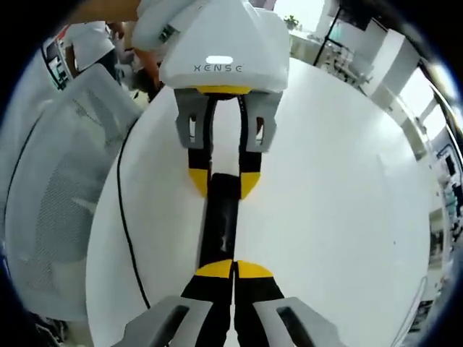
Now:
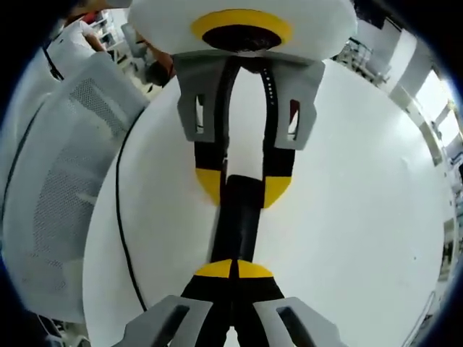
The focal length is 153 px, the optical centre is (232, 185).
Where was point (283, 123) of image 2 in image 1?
[252, 134]
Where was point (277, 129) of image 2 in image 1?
[247, 137]
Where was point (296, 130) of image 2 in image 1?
[262, 137]
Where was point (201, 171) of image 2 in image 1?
[193, 170]
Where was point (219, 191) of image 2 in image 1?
[206, 186]
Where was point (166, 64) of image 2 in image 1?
[152, 71]
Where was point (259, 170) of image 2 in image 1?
[238, 168]
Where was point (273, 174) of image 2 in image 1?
[247, 171]
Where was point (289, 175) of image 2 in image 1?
[258, 171]
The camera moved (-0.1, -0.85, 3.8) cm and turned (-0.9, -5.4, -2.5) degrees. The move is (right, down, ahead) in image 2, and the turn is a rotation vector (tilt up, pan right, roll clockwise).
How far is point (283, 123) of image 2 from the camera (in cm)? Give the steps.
In image 1: (252, 134)
Lens distortion: too large to triangulate
Depth: about 8.6 cm
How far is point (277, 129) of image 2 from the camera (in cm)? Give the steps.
In image 1: (247, 137)
Lens distortion: too large to triangulate
Depth: about 8.9 cm
